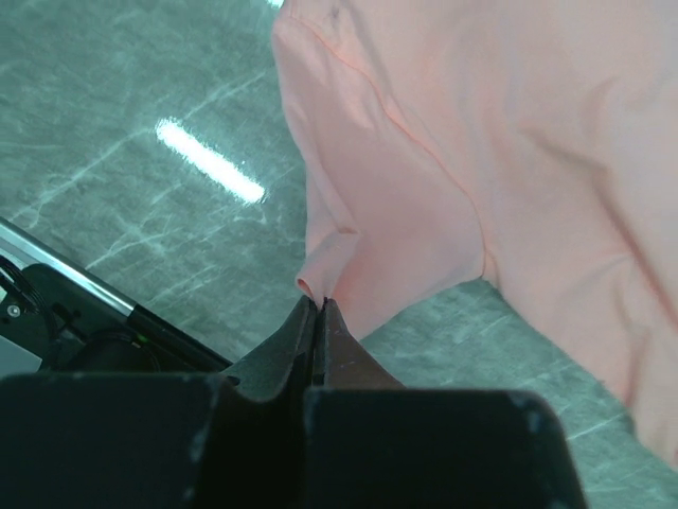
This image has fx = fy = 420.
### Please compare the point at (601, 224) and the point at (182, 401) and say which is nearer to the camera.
point at (182, 401)

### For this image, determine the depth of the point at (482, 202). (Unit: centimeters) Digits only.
28.8

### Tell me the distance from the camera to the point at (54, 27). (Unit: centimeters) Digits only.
26.6

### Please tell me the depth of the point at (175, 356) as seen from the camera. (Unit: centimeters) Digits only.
34.2

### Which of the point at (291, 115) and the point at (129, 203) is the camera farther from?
point at (129, 203)

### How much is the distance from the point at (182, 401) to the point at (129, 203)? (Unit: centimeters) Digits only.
31.1

